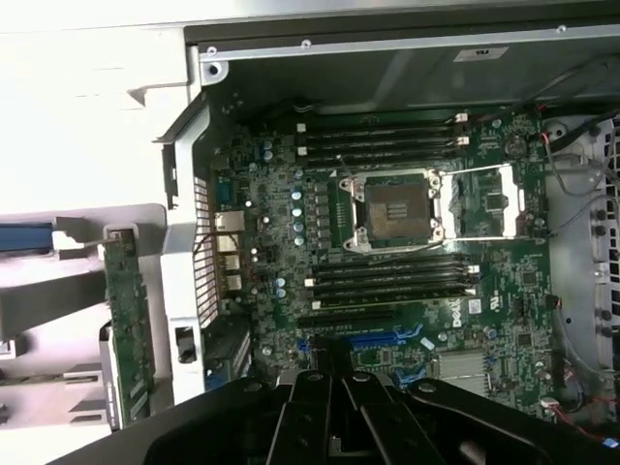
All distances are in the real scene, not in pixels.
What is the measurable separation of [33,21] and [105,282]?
26.2cm

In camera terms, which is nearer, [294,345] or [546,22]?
[546,22]

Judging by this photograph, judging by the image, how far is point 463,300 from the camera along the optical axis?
14.14 inches

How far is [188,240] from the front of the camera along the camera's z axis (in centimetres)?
20.9

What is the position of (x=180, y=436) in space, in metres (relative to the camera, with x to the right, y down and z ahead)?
(-0.028, 0.043, 0.082)

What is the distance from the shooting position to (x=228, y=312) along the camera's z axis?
33.3 centimetres

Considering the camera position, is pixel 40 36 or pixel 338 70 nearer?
pixel 338 70

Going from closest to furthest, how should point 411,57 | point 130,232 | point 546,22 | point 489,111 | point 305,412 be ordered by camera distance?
point 305,412, point 546,22, point 411,57, point 130,232, point 489,111

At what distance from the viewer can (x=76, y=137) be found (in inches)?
14.52

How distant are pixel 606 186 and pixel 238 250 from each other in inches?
13.94

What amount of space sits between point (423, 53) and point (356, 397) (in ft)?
0.720

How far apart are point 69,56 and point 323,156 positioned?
267mm

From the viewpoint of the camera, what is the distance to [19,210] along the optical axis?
1.211 feet

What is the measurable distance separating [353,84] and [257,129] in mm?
104

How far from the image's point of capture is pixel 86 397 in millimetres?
365

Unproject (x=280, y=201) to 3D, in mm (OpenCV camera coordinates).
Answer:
(-26, -33, 354)

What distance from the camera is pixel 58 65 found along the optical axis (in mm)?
367

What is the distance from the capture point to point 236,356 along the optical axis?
27.7 centimetres

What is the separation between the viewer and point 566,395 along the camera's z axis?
1.190 feet

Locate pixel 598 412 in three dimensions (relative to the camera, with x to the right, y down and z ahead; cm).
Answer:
(27.6, 16.7, 36.0)

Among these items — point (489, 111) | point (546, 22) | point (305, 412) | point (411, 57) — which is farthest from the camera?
point (489, 111)

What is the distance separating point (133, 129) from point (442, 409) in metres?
0.373

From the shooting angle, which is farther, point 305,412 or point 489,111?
point 489,111
